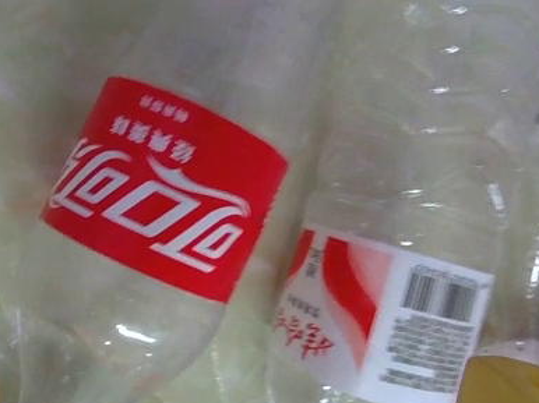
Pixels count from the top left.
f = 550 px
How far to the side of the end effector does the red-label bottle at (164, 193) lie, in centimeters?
1.6 centimeters to the left, approximately.
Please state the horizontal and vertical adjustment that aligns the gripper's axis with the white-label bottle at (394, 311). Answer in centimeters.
Go 5.2 centimeters to the right and 4.7 centimeters down.
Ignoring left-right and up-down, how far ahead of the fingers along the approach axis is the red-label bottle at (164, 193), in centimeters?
Close to 5.0 centimeters.
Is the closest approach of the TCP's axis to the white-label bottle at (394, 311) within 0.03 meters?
no
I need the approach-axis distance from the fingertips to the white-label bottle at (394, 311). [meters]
0.061 meters along the approach axis.
